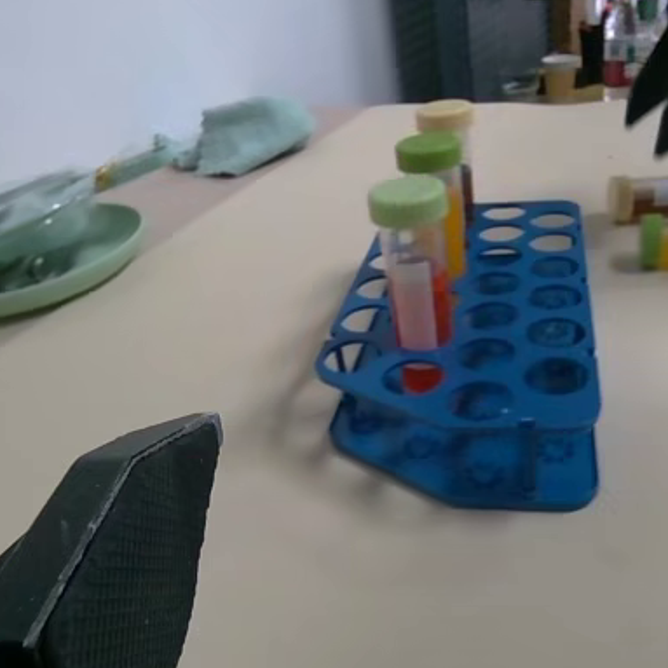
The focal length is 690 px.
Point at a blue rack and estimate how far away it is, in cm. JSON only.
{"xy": [494, 408], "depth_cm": 28.9}
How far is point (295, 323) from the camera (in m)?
0.449
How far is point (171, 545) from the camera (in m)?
0.082
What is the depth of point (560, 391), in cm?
30.2
